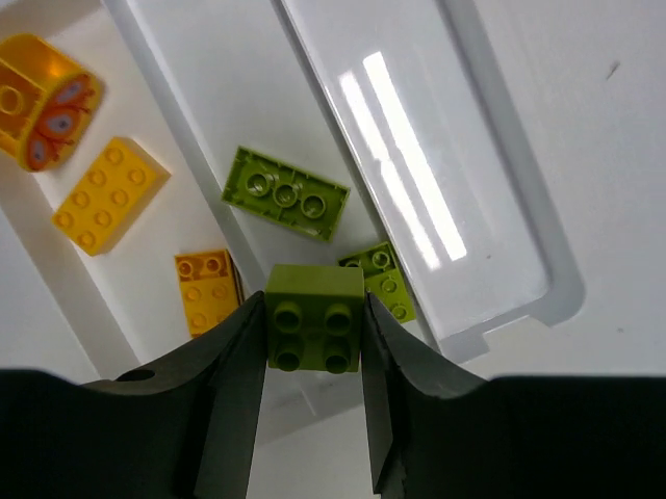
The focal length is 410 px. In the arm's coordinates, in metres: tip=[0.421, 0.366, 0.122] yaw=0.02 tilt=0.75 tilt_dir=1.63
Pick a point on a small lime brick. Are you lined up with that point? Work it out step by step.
Small lime brick: at (315, 312)
Where the gripper would land if lowered vertically: (316, 300)
Gap right in the image ≈ 0.001 m
Gap up in the image ≈ 0.001 m
Image right, in the arm's axes = (cos(yaw), sin(yaw)) = (cos(0.02), sin(0.02)) = (1.000, 0.020)
Image up, in the arm's axes = (-sin(yaw), cos(yaw)) = (-0.020, 1.000)
Move = gap right × image right + gap up × image up = 0.001 × (1.000, 0.020) + 0.001 × (-0.020, 1.000) = (0.001, 0.001) m
Goal = tip + move = (0.421, 0.366) + (0.001, 0.001) = (0.422, 0.367) m
Distance to move = √(0.001² + 0.001²) = 0.001 m
Lined up (within 0.02 m)? 0.001 < 0.02, so yes
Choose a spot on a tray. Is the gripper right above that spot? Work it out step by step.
Tray: at (500, 207)
Where the gripper would land if lowered vertically: (316, 300)
Gap right in the image ≈ 0.099 m
Gap up in the image ≈ 0.034 m
Image right, in the arm's axes = (cos(yaw), sin(yaw)) = (cos(0.02), sin(0.02)) = (1.000, 0.020)
Image up, in the arm's axes = (-sin(yaw), cos(yaw)) = (-0.020, 1.000)
Move = gap right × image right + gap up × image up = 0.099 × (1.000, 0.020) + 0.034 × (-0.020, 1.000) = (0.098, 0.036) m
Goal = tip + move = (0.421, 0.366) + (0.098, 0.036) = (0.519, 0.402) m
Distance to move = √(0.098² + 0.036²) = 0.104 m
Lined up (within 0.02 m)? 0.104 ≥ 0.02, so no
